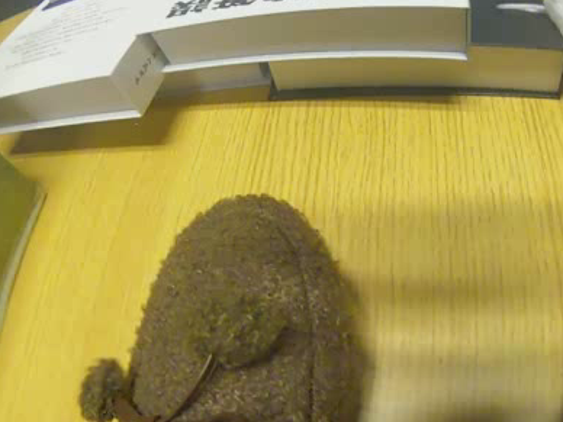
Say how far the wooden table @ (482,176) is from the point at (481,282).
6.3 cm.
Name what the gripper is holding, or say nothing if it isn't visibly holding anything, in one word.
Nothing
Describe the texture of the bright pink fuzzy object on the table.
The fuzzy object is brown, not bright pink, and its surface looks soft and nubbly.
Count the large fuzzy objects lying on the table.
There is one large fuzzy object on the table.
